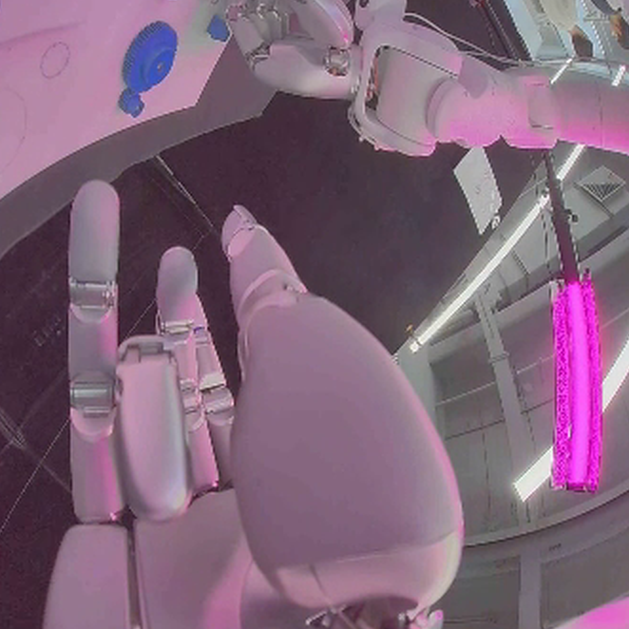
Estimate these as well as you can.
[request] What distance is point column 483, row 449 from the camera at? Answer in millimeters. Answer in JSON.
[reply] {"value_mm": 2449}
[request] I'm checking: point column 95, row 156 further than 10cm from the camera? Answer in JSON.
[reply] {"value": true}
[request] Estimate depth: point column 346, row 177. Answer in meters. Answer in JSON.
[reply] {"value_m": 1.004}
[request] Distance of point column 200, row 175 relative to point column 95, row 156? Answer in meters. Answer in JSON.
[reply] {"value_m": 0.819}
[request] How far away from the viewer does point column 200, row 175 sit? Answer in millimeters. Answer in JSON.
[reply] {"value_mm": 918}
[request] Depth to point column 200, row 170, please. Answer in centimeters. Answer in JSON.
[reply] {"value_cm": 91.0}
